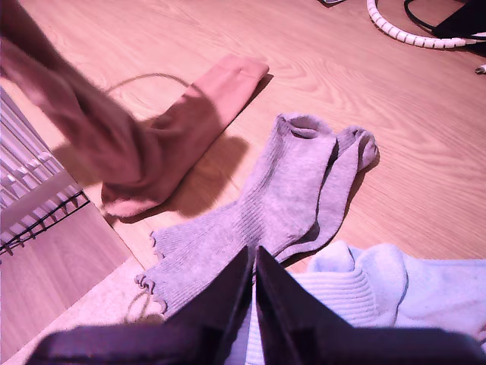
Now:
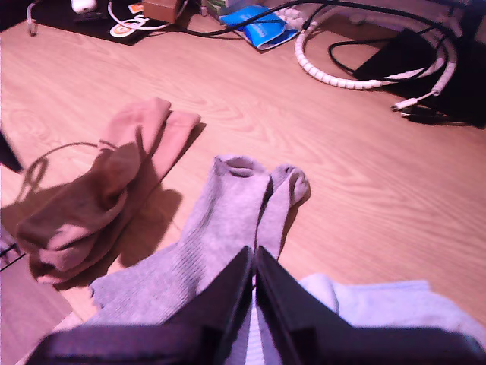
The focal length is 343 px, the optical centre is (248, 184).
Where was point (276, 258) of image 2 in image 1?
[339, 225]
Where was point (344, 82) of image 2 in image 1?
[422, 40]
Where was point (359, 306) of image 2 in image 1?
[432, 280]
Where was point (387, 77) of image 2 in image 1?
[474, 34]
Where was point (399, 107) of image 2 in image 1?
[485, 70]
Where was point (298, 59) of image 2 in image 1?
[369, 14]
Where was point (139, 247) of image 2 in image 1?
[198, 203]
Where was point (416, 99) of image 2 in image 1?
out of view
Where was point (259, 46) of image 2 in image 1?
[326, 0]
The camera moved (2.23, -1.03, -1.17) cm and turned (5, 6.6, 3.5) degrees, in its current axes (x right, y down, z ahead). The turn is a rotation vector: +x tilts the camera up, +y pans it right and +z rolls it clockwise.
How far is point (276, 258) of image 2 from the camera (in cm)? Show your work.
In image 1: (339, 225)
Lens distortion: small
Without the rotation = (339, 225) rotated by (-5, -6.6, -3.5) degrees = (302, 250)
Shift in x = 302 - 276 = 26 px
Pixels from centre = 302 - 248 = 54 px
Depth = (focal length × move right - pixels from centre × move ahead) / shift = (343 × 2.23 - 54 × (-1.17)) / 26 = (764.89 - (-63.18)) / 26 = 828.07 / 26 = 31.8 cm
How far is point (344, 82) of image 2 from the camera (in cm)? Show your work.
In image 1: (422, 40)
Lens distortion: small
Without the rotation = (422, 40) rotated by (-5, -6.6, -3.5) degrees = (363, 72)
Shift in x = 363 - 344 = 19 px
Pixels from centre = 363 - 248 = 115 px
Depth = (focal length × move right - pixels from centre × move ahead) / shift = (343 × 2.23 - 115 × (-1.17)) / 19 = (764.89 - (-134.55)) / 19 = 899.44 / 19 = 47.3 cm
